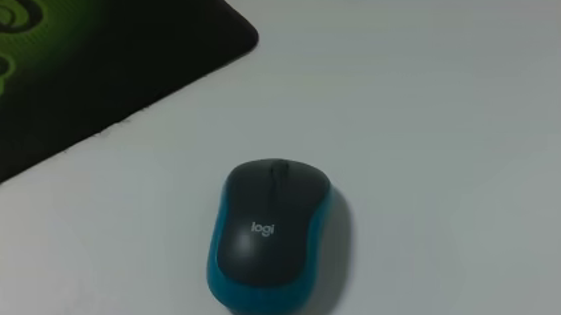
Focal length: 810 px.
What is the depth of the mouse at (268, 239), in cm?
39.4
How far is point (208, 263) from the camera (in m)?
0.40
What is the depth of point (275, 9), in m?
0.55
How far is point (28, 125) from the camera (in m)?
0.48
